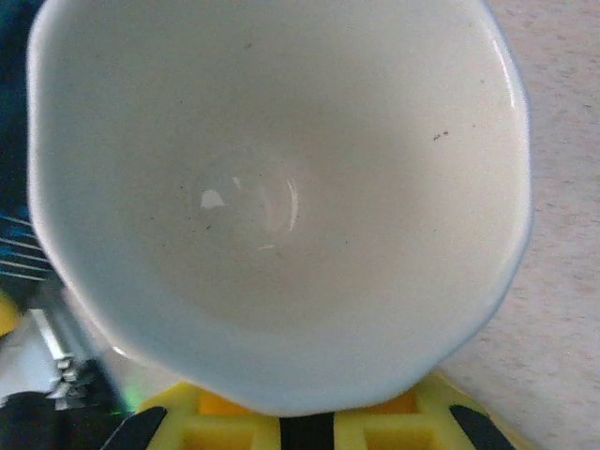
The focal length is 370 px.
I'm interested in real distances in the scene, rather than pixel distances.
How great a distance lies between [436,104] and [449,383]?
28.8 centimetres

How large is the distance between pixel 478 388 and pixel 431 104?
0.287 meters

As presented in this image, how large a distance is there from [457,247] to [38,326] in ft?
2.336

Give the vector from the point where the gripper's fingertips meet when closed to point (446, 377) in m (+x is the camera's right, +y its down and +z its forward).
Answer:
(0.120, 0.090, 0.212)

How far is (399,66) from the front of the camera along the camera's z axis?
7.9 cm

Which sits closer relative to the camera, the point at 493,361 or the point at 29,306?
the point at 493,361

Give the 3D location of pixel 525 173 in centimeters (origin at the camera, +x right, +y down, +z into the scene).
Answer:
(3.8, -0.9, 6.2)

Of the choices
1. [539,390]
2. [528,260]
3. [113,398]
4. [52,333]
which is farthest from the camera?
[52,333]

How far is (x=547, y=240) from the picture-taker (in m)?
0.301

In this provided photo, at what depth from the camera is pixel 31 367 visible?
57.0cm

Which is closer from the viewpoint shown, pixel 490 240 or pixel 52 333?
pixel 490 240

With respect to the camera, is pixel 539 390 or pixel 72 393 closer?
pixel 539 390

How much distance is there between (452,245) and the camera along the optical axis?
7.2cm

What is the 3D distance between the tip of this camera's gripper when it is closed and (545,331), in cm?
27.2

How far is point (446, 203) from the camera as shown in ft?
0.252

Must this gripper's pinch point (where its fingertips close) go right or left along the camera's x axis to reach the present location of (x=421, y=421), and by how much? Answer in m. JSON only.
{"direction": "right", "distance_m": 0.018}

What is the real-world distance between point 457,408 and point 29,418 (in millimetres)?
447

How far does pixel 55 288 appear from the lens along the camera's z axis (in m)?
0.602

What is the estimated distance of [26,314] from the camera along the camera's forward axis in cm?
62.0

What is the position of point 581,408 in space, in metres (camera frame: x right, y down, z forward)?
(0.200, 0.128, 0.260)

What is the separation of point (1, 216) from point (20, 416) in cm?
32.3

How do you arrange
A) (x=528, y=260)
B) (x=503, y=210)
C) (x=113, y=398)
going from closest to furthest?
1. (x=503, y=210)
2. (x=528, y=260)
3. (x=113, y=398)

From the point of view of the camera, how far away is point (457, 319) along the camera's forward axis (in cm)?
6.0

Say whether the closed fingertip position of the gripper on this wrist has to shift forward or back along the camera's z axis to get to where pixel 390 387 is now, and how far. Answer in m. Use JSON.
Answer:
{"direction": "back", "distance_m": 0.038}

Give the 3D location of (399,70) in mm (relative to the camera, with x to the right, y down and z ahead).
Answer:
(22, -35, 80)

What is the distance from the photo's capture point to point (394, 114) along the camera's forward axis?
3.47 inches

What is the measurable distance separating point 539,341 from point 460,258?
0.278 meters
